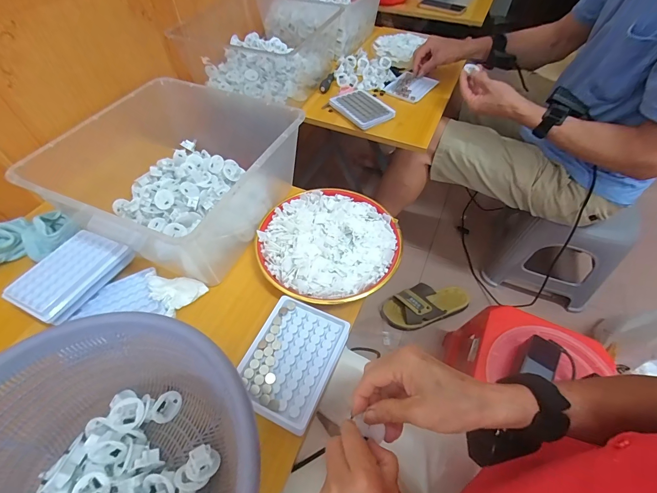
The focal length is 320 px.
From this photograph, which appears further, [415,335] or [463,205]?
[463,205]

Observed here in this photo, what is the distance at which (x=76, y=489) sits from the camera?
306 millimetres

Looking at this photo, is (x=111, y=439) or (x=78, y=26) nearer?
(x=111, y=439)

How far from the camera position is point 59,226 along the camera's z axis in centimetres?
50.2

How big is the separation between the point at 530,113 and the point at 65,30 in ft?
2.716

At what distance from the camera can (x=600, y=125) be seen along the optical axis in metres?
0.583

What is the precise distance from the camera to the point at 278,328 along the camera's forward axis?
0.401 m

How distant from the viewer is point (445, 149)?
0.764m

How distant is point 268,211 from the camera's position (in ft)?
1.772

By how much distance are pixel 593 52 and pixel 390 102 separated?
1.283 feet

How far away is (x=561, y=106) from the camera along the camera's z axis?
0.614 meters

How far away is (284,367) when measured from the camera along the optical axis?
372 millimetres

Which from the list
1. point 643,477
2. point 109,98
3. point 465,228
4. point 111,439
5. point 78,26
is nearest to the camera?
point 643,477

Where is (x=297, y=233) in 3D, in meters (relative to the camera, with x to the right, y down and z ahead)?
(-0.047, -0.020, 0.487)

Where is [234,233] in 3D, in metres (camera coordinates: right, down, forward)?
(-0.149, -0.021, 0.512)

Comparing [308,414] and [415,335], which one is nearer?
[308,414]

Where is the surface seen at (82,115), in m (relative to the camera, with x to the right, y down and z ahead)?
(-0.445, -0.237, 0.587)

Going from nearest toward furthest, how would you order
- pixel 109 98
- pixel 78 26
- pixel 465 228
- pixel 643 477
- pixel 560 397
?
pixel 643 477
pixel 560 397
pixel 78 26
pixel 109 98
pixel 465 228

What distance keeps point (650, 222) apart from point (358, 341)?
4.586 feet

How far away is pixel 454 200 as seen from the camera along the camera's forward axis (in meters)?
1.194

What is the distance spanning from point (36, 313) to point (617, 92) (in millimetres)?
950

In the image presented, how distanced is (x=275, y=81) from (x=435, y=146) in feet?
1.347

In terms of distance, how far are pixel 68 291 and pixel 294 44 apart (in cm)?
79.7
